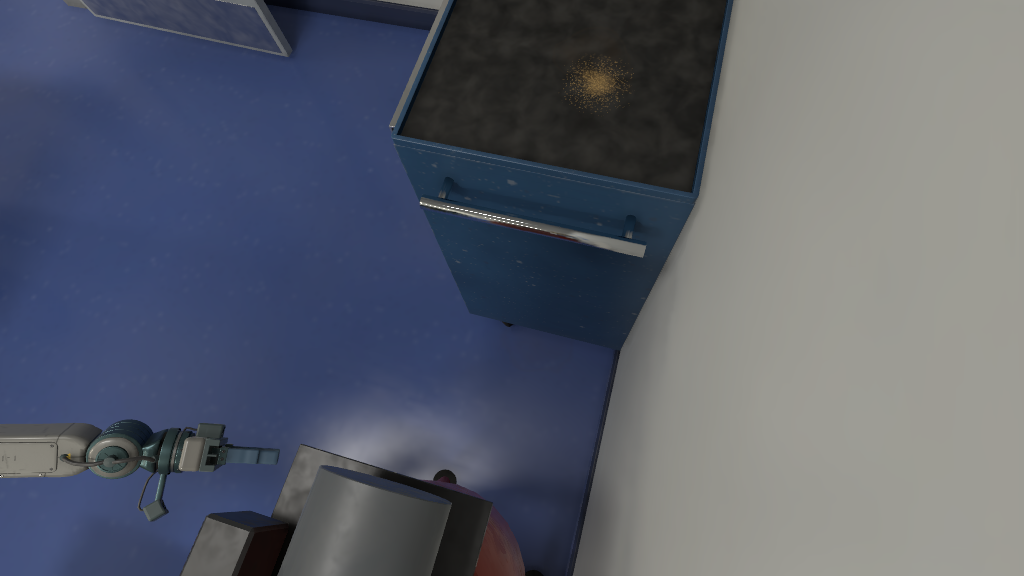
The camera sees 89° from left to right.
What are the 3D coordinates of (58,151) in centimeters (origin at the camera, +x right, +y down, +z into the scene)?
(-179.8, -54.1, 207.0)

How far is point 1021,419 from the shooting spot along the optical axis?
128mm

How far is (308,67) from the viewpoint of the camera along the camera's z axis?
7.028 feet

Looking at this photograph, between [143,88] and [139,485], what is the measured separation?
158.8cm

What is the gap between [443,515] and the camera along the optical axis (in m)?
0.544

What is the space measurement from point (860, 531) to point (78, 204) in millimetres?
2540

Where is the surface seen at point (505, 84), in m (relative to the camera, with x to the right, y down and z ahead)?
(-0.010, -0.322, 0.826)

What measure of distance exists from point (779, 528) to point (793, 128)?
268 millimetres

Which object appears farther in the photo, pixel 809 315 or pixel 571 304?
pixel 571 304

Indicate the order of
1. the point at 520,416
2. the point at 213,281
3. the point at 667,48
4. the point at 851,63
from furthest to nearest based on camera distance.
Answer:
the point at 213,281, the point at 520,416, the point at 667,48, the point at 851,63

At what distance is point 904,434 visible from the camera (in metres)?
0.171

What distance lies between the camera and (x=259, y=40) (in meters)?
2.105

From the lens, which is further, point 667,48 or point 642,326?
point 642,326

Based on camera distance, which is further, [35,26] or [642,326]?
[35,26]

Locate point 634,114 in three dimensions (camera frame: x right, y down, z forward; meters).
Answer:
(0.185, -0.262, 0.789)

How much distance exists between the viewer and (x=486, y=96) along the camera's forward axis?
0.820m

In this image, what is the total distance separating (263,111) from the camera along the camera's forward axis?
6.805ft

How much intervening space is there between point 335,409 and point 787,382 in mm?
1553

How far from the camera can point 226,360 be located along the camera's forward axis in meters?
1.707

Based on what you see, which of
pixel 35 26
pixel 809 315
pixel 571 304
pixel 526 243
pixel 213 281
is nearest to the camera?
pixel 809 315

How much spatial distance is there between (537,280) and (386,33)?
156.7 cm

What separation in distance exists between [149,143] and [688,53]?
2112 millimetres

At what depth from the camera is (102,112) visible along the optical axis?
2128 mm
